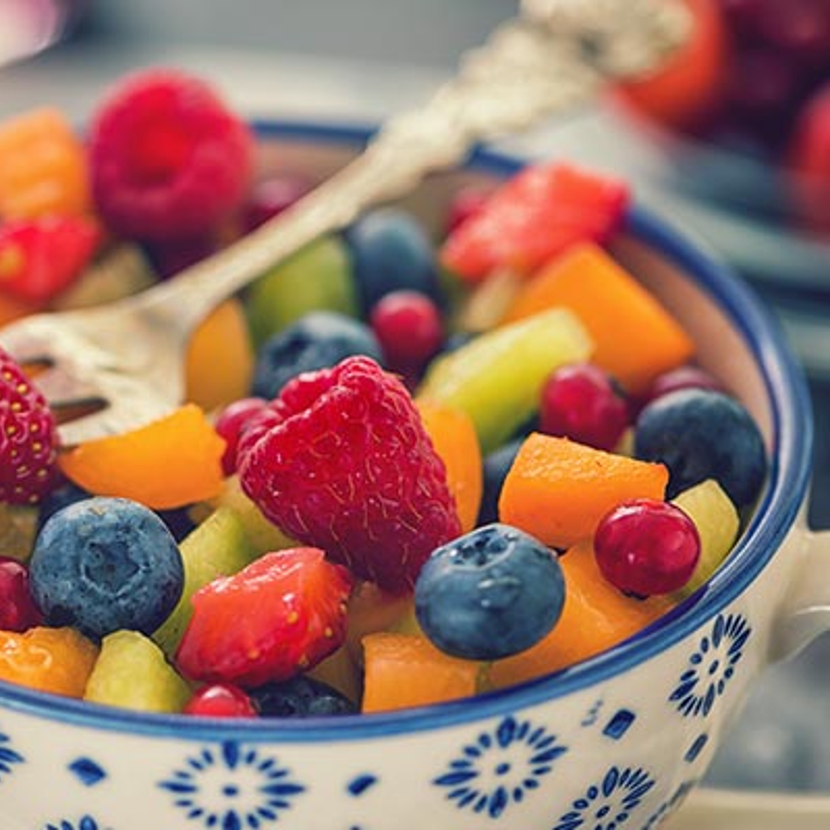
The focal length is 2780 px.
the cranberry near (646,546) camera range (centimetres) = 28.9
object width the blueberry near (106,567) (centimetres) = 1.6
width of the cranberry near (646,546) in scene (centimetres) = 1.1
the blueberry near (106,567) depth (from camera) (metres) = 0.290
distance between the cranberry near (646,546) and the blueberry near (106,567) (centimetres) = 5.6
